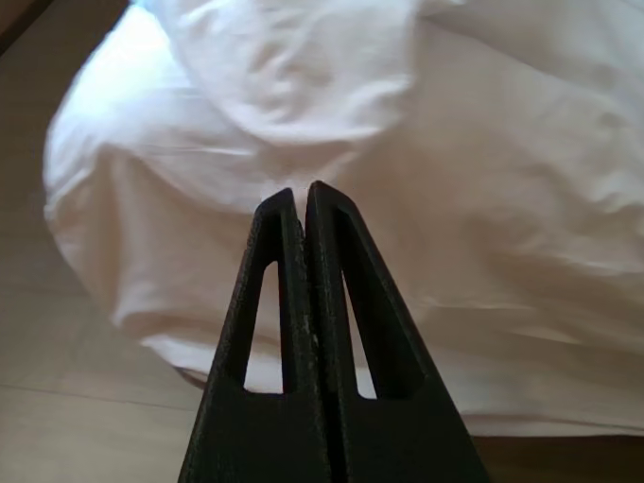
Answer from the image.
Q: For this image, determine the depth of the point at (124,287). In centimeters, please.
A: roughly 57.5cm
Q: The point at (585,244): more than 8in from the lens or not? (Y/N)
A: Y
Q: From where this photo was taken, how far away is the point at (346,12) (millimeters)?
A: roughly 391mm
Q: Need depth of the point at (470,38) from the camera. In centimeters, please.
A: roughly 46.4cm
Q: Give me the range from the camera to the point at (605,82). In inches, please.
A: roughly 17.6in
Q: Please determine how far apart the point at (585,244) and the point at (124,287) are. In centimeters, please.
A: roughly 39.1cm
